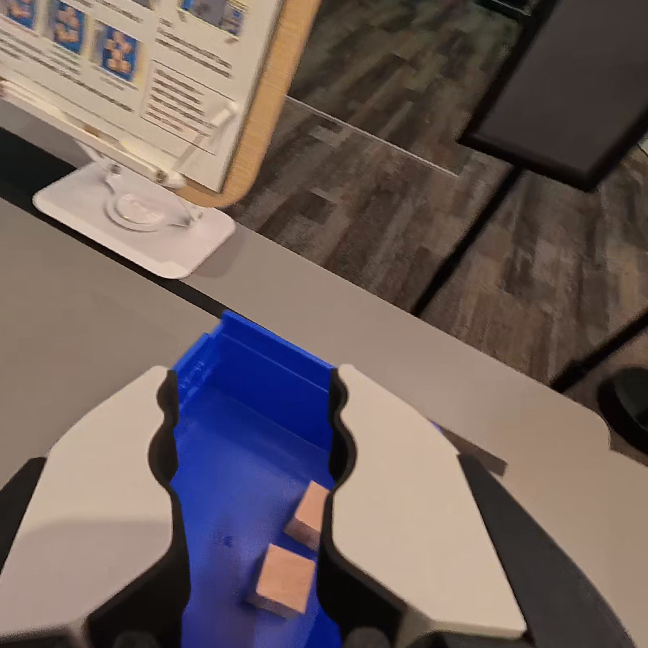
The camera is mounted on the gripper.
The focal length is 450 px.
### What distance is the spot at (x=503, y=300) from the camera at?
Measured from the camera, the spot at (x=503, y=300) is 210.3 centimetres away.

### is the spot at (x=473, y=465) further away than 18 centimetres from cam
No

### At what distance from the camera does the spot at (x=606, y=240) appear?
The spot at (x=606, y=240) lies at roughly 282.1 centimetres from the camera.

